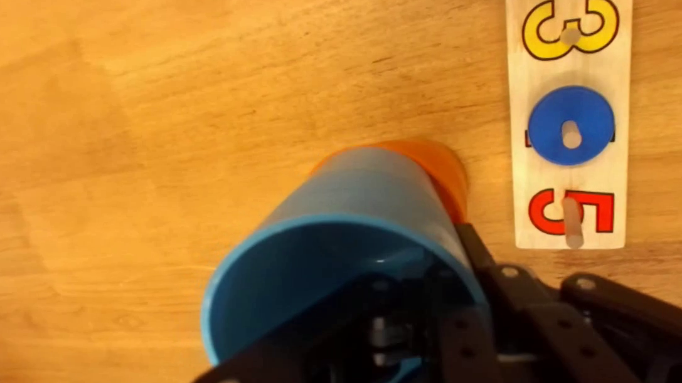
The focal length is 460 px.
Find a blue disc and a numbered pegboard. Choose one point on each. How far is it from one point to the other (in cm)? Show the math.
Blue disc: at (549, 126), depth ≈ 22.3 cm
Numbered pegboard: at (569, 72), depth ≈ 22.2 cm
Difference in the image plane ≈ 2.8 cm
Depth difference = 22.3 − 22.2 = 0.1 cm
Total distance = √(difference in the image plane² + depth difference²) = √(2.8² + 0.1²) = 2.8 cm
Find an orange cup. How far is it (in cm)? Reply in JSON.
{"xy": [447, 167], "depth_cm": 23.4}
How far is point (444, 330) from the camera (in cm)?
9.4
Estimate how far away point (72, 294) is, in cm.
42.7
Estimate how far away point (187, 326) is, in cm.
38.9
